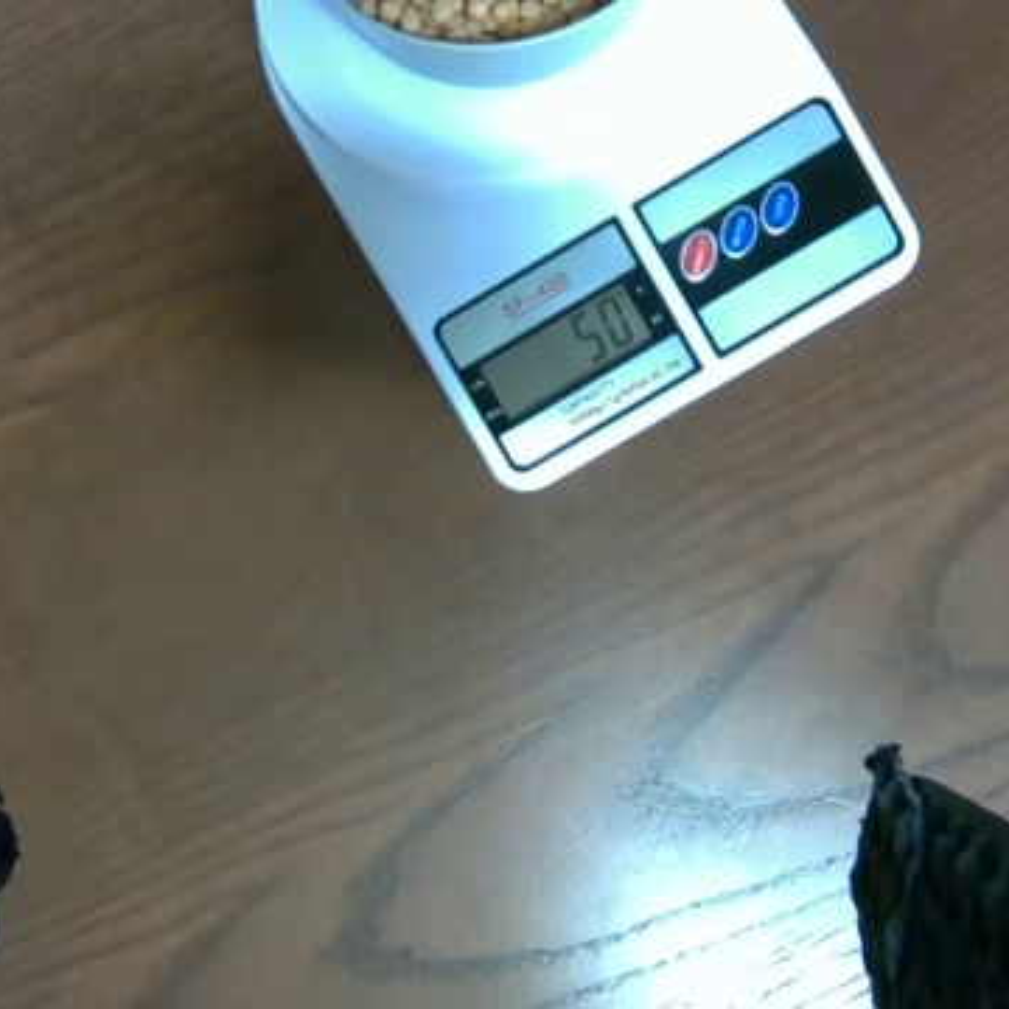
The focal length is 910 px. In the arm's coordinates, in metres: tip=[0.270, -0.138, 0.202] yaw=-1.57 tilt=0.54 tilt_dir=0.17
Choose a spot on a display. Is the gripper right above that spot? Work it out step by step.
Display: at (595, 334)
Going straight down, the gripper lands at: (495, 655)
Error right in the picture ≈ 0.032 m
Error up in the picture ≈ 0.101 m
Picture right, in the arm's axes = (cos(yaw), sin(yaw)) = (cos(-1.57), sin(-1.57)) = (0.001, -1.000)
Picture up, in the arm's axes = (-sin(yaw), cos(yaw)) = (1.000, 0.001)
Move = error right × picture right + error up × picture up = 0.032 × (0.001, -1.000) + 0.101 × (1.000, 0.001) = (0.101, -0.032) m
New position = tip + move = (0.270, -0.138) + (0.101, -0.032) = (0.371, -0.170) m
Distance to move = √(0.101² + (-0.032)²) = 0.106 m
Lined up (within 0.02 m)? 0.106 ≥ 0.02, so no
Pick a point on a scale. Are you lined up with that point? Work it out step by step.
Scale: at (609, 183)
Going straight down, the gripper lands at: (495, 655)
Error right in the picture ≈ 0.036 m
Error up in the picture ≈ 0.147 m
Picture right, in the arm's axes = (cos(yaw), sin(yaw)) = (cos(-1.57), sin(-1.57)) = (0.001, -1.000)
Picture up, in the arm's axes = (-sin(yaw), cos(yaw)) = (1.000, 0.001)
Move = error right × picture right + error up × picture up = 0.036 × (0.001, -1.000) + 0.147 × (1.000, 0.001) = (0.147, -0.036) m
New position = tip + move = (0.270, -0.138) + (0.147, -0.036) = (0.417, -0.174) m
Distance to move = √(0.147² + (-0.036)²) = 0.151 m
Lined up (within 0.02 m)? 0.151 ≥ 0.02, so no
